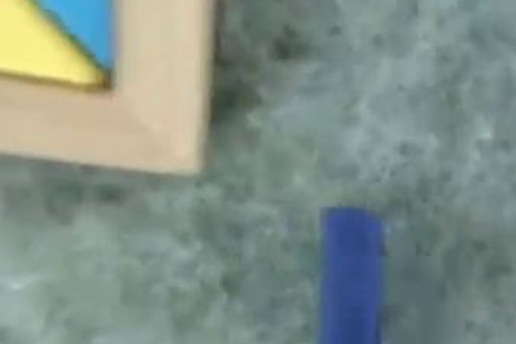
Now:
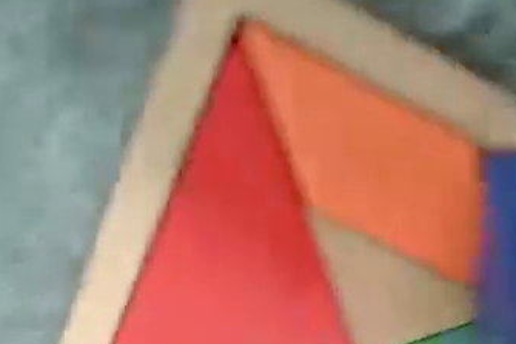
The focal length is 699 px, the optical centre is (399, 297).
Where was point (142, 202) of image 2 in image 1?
out of view
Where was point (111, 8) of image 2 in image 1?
out of view
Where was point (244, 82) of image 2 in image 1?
out of view
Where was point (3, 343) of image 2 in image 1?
out of view
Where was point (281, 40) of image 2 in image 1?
out of view
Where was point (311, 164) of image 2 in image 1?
out of view
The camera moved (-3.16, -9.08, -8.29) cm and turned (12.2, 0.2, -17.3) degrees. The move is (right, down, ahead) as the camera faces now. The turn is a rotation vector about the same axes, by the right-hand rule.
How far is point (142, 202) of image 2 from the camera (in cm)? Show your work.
Same point in image 1: out of view, so can't triangulate
Depth ≈ 12.6 cm
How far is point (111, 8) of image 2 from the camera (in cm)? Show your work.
Same point in image 1: out of view, so can't triangulate
Depth ≈ 12.2 cm
